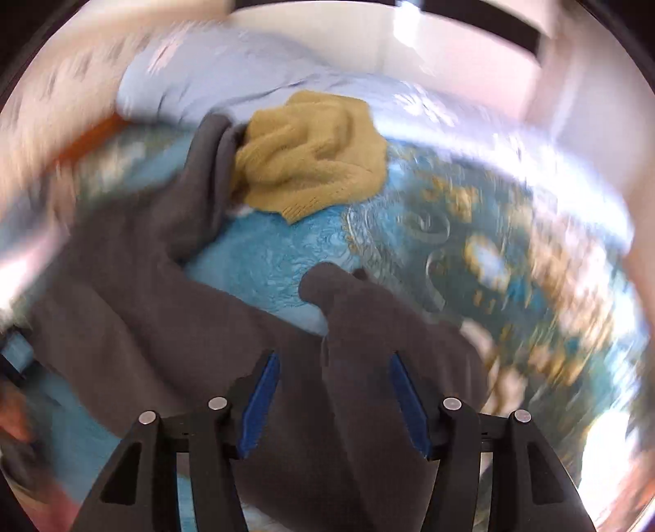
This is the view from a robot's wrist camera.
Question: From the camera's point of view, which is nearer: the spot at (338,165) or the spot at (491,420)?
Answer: spot at (491,420)

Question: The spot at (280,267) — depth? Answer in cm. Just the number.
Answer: 25.9

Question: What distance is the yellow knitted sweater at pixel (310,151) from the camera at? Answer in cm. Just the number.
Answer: 31.5

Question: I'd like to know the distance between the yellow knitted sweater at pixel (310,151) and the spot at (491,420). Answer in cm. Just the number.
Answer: 35.5

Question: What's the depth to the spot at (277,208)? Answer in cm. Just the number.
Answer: 29.4

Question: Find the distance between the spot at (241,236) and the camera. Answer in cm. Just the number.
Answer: 28.3

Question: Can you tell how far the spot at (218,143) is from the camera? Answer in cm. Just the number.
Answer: 27.6

